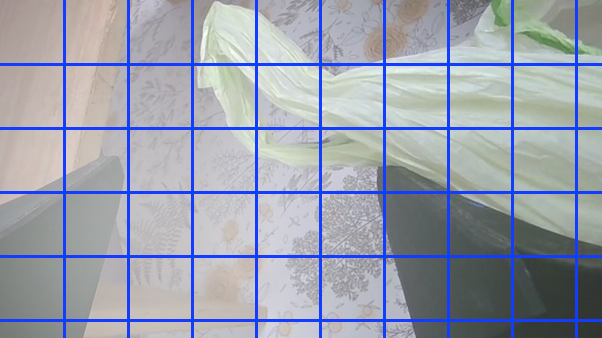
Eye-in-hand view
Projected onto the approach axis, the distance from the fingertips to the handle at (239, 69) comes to 2.1cm.
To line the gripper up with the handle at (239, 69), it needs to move 0.3cm to the left.
